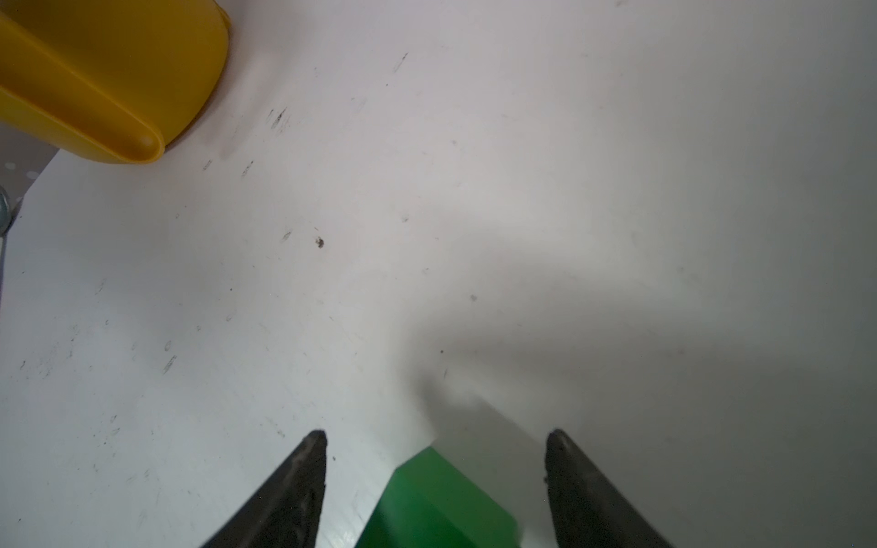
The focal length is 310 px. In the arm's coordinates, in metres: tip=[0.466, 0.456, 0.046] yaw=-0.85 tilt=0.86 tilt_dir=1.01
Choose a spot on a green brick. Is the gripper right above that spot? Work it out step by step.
Green brick: pixel (436, 503)
Going straight down, the gripper lands at: (459, 435)
Error right in the image ≈ -0.002 m
Error up in the image ≈ -0.016 m
Image right, in the arm's axes = (cos(yaw), sin(yaw)) = (cos(-0.85), sin(-0.85)) = (0.660, -0.751)
Image up, in the arm's axes = (-sin(yaw), cos(yaw)) = (0.751, 0.660)
Move = error right × image right + error up × image up = -0.002 × (0.660, -0.751) + (-0.016) × (0.751, 0.660) = (-0.013, -0.009) m
New position = tip + move = (0.466, 0.456) + (-0.013, -0.009) = (0.453, 0.447) m
Length of the move = √((-0.013)² + (-0.009)²) = 0.016 m
Lined up (within 0.02 m)? 0.016 < 0.02, so yes
